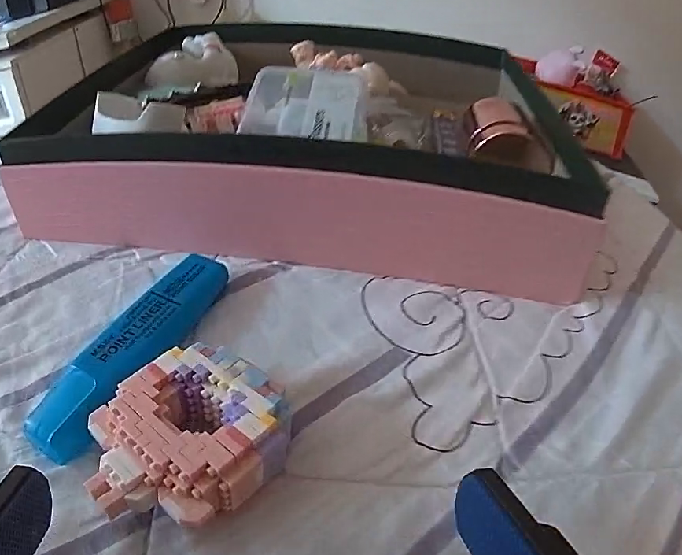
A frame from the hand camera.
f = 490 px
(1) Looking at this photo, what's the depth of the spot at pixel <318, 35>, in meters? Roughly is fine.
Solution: Approximately 0.36 meters.
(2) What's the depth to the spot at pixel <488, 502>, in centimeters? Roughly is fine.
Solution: Approximately 9 centimeters.
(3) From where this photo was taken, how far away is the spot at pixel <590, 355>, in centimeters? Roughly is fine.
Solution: Approximately 18 centimeters.
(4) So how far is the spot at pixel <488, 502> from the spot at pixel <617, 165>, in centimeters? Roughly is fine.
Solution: Approximately 130 centimeters.
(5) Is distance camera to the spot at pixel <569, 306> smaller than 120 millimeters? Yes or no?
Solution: No.
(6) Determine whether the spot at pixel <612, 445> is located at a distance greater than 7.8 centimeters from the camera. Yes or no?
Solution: Yes.
